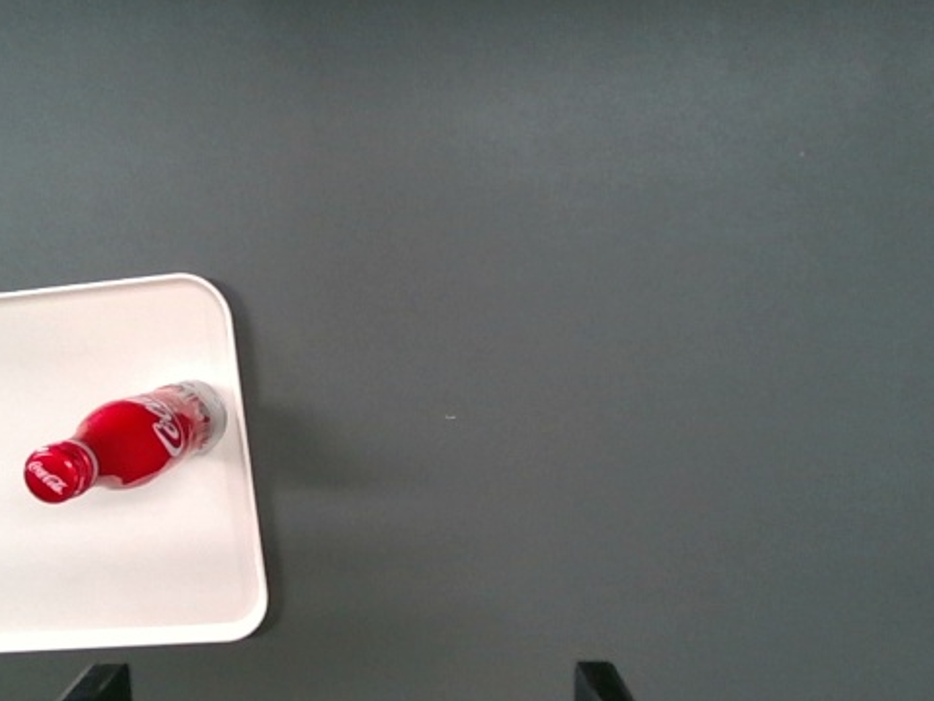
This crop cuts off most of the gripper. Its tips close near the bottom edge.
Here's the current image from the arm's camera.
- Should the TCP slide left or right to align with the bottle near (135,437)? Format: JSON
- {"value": "left"}
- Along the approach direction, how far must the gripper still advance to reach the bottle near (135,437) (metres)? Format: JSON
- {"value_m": 0.268}
